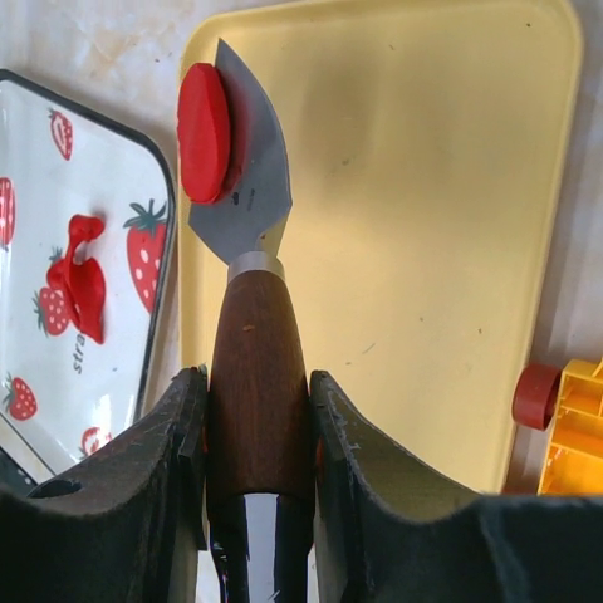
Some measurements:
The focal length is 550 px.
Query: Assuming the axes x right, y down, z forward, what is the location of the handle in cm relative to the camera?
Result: (-0.5, 0.9, 13.8)
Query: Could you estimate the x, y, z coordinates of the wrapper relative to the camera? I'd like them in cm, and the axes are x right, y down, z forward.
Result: (-3.1, -7.8, 22.4)
